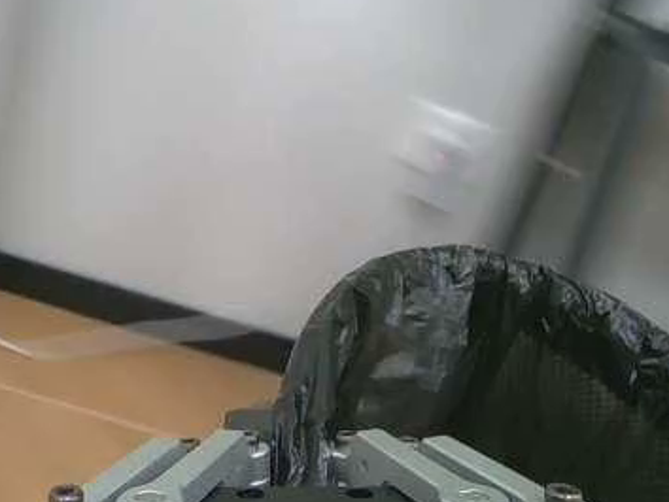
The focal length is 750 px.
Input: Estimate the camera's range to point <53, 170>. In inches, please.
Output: 39.4 in
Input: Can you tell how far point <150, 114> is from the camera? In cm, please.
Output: 98.2 cm
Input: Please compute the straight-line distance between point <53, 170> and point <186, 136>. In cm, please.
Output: 19.3 cm
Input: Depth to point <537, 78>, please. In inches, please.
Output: 39.1 in
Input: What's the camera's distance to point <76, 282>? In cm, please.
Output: 104.2 cm
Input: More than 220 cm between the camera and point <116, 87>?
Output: no
